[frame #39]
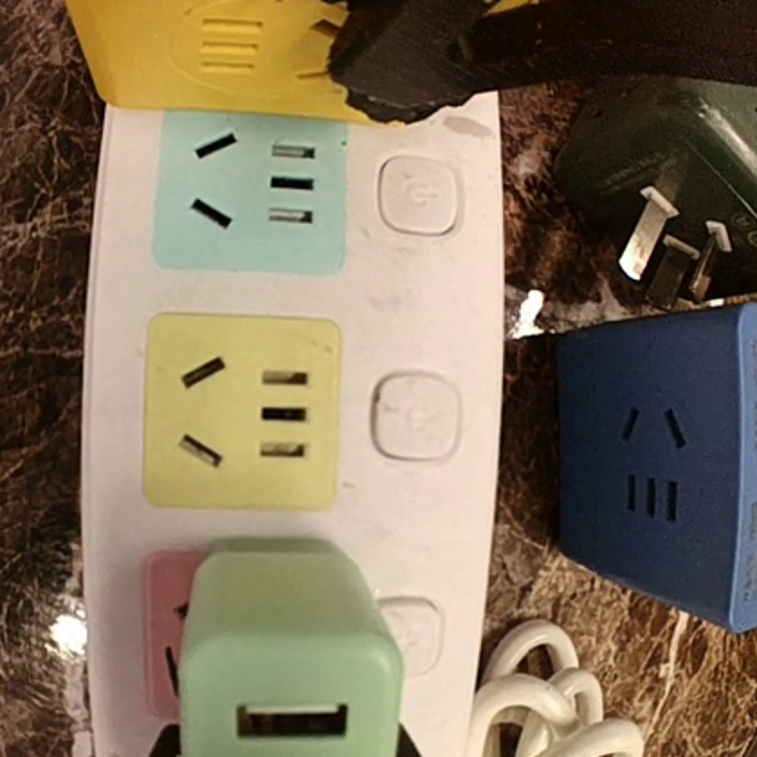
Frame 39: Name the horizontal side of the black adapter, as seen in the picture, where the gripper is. left
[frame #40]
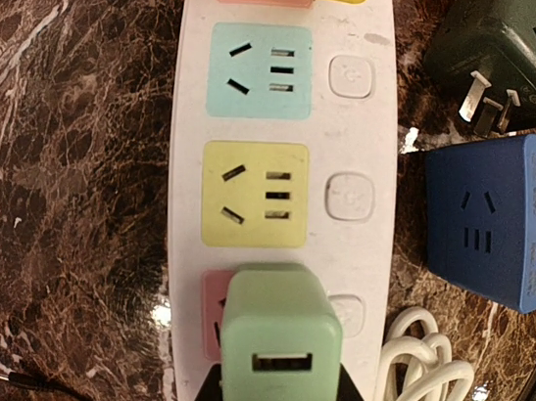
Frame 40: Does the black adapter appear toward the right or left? right
